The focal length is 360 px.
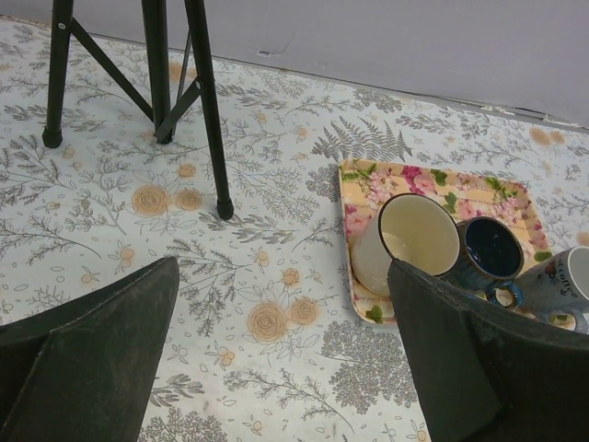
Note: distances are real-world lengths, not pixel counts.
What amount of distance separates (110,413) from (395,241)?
0.390 metres

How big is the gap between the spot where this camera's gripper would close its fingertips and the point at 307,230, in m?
0.277

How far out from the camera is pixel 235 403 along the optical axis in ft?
1.067

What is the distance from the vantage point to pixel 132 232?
375 mm

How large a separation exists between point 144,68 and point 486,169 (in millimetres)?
516

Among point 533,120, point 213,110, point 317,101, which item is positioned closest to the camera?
point 213,110

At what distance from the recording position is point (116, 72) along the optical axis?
0.342 metres

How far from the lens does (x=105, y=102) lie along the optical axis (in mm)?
440

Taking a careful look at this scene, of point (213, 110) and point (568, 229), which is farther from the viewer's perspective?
point (568, 229)

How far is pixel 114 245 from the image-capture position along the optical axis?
1.195ft

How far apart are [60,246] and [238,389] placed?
0.222m

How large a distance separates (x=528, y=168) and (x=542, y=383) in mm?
626

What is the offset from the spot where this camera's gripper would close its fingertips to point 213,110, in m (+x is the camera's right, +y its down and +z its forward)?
(-0.061, -0.113, 0.154)

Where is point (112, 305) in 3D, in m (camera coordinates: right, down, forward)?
(-0.045, 0.021, 0.093)

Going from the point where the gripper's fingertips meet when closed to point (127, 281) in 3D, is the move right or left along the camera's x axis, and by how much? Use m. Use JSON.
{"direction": "left", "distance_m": 0.048}

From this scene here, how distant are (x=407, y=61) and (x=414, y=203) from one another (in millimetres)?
307

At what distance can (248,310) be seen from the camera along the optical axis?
1.202 feet

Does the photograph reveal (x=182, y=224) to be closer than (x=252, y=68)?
Yes

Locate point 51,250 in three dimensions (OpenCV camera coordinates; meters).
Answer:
(-0.229, 0.025, 0.348)

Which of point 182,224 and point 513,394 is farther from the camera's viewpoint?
point 182,224

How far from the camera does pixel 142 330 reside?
0.112 meters

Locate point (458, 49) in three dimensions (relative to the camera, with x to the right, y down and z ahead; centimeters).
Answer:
(26.2, -26.7, 54.5)

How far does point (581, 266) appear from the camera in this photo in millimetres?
388

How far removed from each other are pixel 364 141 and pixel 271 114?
0.453 ft

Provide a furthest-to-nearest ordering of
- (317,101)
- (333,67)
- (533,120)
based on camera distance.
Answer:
(533,120) > (333,67) > (317,101)

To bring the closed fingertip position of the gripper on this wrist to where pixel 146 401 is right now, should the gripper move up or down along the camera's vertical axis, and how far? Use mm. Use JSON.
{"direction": "down", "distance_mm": 40}

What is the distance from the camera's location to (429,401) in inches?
4.27
